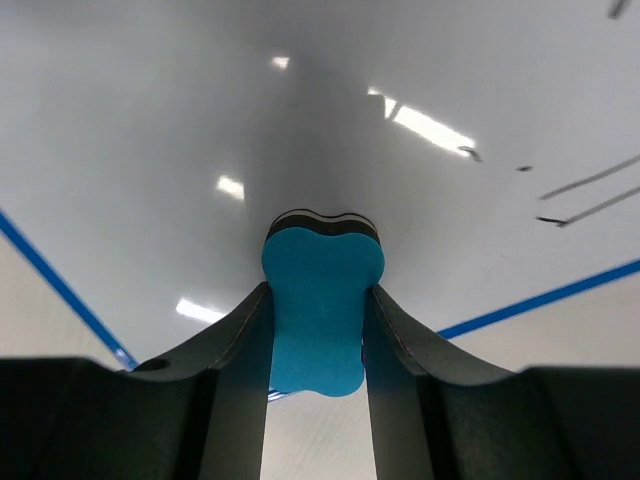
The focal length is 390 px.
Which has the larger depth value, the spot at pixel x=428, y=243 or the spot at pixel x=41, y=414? the spot at pixel x=428, y=243
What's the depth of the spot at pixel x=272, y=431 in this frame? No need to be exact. 20 cm
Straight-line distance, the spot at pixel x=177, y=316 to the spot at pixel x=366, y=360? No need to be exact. 8 cm
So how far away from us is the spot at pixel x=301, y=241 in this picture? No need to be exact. 13 cm
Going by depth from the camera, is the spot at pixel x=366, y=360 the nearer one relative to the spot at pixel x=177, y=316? yes
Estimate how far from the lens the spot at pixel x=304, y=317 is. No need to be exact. 14 cm
